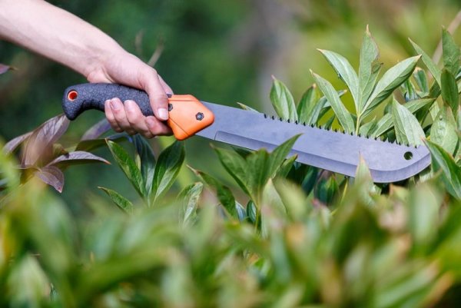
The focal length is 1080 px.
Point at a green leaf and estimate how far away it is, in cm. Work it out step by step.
Location: (367, 68)
Edge pixels: (361, 109), (367, 25)
Size in the image = √((367 - 361)² + (109 - 25)²) = 84 px
Real size ≈ 9.2 cm
Depth = focal length · real size / size in the image = 1080 · 9.2 / 84 = 118.3 cm
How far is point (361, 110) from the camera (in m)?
1.185
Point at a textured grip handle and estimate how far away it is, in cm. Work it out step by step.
Location: (177, 105)
Edge pixels: (64, 93), (213, 119)
Size in the image = √((213 - 64)² + (119 - 93)²) = 151 px
Real size ≈ 18.7 cm
Depth = focal length · real size / size in the image = 1080 · 18.7 / 151 = 133.7 cm
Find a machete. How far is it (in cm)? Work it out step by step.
Location: (262, 133)
Edge pixels: (65, 90), (425, 167)
Size in the image = √((425 - 65)² + (167 - 90)²) = 368 px
Real size ≈ 42.3 cm
Depth = focal length · real size / size in the image = 1080 · 42.3 / 368 = 124.1 cm
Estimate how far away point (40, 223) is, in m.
0.828
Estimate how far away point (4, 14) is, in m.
1.471
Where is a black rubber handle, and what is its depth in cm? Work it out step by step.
Location: (99, 97)
Edge pixels: (62, 99), (148, 97)
Size in the image = √((148 - 62)² + (99 - 97)²) = 86 px
Real size ≈ 10.8 cm
Depth = focal length · real size / size in the image = 1080 · 10.8 / 86 = 135.6 cm
